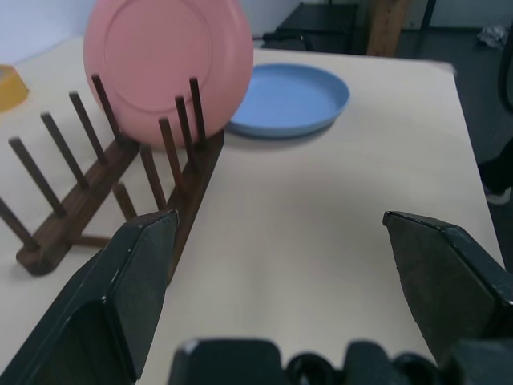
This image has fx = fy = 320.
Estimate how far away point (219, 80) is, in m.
0.290
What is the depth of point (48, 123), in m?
0.256
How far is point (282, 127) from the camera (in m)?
0.352
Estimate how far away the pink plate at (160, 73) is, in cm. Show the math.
Physical size ≈ 16.4 cm
Edge pixels: (86, 73), (251, 73)
Size in pixels = 251 - 86 = 165 px
Distance from the camera = focal length × physical size / size in pixels = 320 × 16.4 / 165 = 31.8 cm
